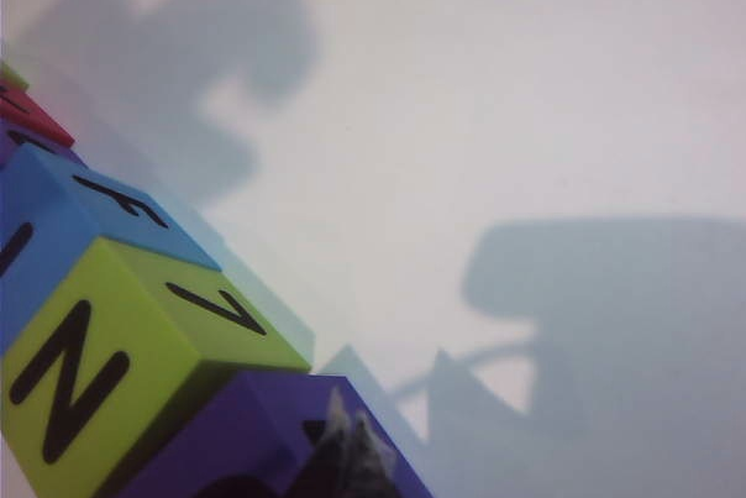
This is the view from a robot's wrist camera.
The purple block seen at [246, 447] lies roughly 3.2 centimeters from the fingertips.
